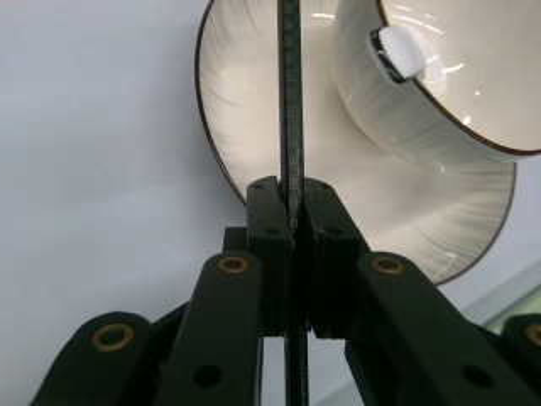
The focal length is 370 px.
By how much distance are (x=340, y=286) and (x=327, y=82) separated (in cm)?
14.7

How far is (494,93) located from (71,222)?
212 millimetres

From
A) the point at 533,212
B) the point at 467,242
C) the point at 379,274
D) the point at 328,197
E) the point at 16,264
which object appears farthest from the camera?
the point at 533,212

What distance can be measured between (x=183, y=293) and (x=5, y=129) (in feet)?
0.33

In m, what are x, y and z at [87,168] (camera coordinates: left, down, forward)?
(0.078, -0.015, 0.152)

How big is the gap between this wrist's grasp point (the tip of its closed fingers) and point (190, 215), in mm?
66

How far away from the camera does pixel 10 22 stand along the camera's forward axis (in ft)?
0.50

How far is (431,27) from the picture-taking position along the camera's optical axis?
20.6 centimetres

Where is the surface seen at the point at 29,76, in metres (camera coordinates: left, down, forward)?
(0.104, -0.054, 0.151)

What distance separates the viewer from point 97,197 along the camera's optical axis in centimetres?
15.1

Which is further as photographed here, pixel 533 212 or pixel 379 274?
pixel 533 212

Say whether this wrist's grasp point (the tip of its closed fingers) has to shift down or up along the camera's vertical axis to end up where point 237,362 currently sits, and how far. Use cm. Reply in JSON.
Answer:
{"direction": "down", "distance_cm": 2.0}

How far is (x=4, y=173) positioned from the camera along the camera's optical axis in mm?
140

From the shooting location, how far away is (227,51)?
17.4 cm

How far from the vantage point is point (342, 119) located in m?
0.20

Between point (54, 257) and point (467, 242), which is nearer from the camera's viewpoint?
point (54, 257)

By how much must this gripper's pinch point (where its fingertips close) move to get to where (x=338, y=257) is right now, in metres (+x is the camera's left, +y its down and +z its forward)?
(-0.011, 0.010, -0.031)

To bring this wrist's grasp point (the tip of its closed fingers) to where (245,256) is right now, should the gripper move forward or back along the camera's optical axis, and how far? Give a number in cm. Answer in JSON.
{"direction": "back", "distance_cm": 3.6}

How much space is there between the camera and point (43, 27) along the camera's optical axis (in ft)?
0.52

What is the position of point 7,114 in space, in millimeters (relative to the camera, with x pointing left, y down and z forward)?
(109, -37, 145)

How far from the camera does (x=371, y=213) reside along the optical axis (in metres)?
0.19

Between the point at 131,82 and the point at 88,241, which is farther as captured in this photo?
the point at 131,82

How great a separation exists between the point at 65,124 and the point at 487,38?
0.21m

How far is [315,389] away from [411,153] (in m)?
0.11

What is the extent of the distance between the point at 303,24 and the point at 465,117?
0.10 m

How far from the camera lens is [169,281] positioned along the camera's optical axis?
0.508ft

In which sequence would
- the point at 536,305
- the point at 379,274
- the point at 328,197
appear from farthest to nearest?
the point at 536,305 → the point at 328,197 → the point at 379,274
